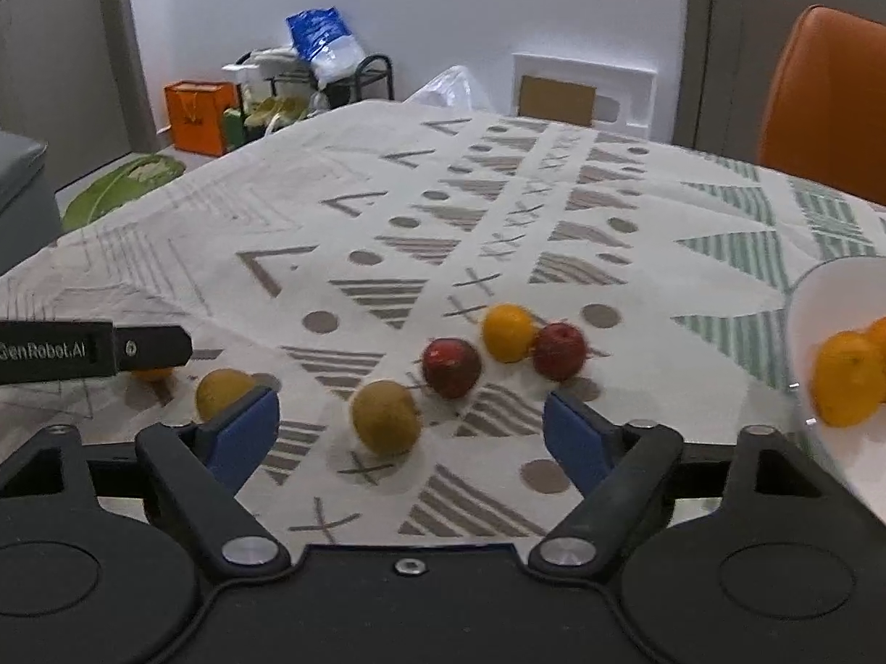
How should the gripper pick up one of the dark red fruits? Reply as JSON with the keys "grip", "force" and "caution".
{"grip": "close the fingers on opposite sides of the fruit", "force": "gentle", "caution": "avoid bumping the orange or brownish fruit nearby, since round fruit can roll"}
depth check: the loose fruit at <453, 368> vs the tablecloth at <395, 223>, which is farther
The tablecloth, I'd say.
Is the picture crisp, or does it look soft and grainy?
It looks somewhat soft and grainy, though the main objects are still easy to make out.
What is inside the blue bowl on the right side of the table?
The bowl on the right is white, not blue, and it holds orange fruit.
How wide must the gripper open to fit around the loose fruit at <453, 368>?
I'd say 2.5 cm.
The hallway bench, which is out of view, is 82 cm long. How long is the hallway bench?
The hallway bench is 82 cm long.
